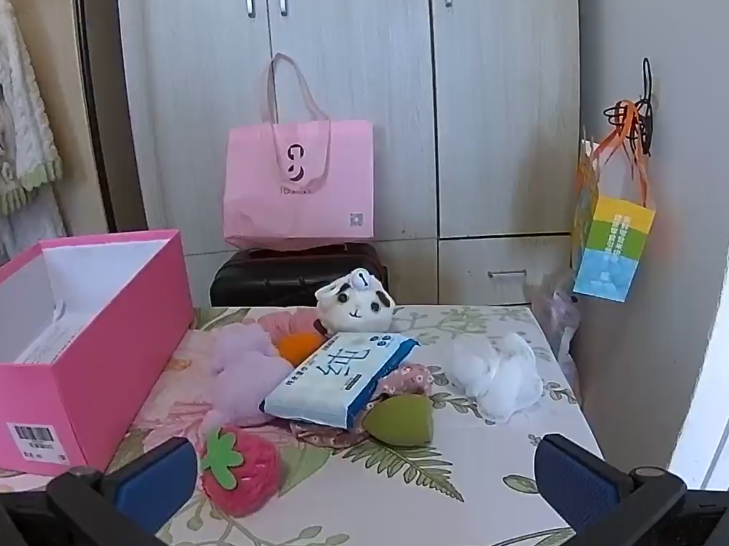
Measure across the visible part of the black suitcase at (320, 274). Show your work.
True size ≈ 36.0 cm
Opposite edges: (212, 282), (386, 270)
Apparent size = sqrt((386 - 212)^2 + (282 - 270)^2) = 174 px
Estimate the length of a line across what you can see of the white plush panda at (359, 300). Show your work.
True size ≈ 7.2 cm
Opposite edges: (317, 302), (392, 299)
Apparent size = sqrt((392 - 317)^2 + (302 - 299)^2) = 75 px
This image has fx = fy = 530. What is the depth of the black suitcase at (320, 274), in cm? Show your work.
Distance from the camera = focal length * true size / apparent size = 530 * 36.0 / 174 = 109.7 cm
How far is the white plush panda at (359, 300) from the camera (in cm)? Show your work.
Distance from the camera = focal length * true size / apparent size = 530 * 7.2 / 75 = 50.9 cm
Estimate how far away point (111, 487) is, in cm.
8.9
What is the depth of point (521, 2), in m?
0.98
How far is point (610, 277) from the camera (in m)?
0.85
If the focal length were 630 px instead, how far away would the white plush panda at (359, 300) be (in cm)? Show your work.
Distance from the camera = focal length * true size / apparent size = 630 * 7.2 / 75 = 60.5 cm
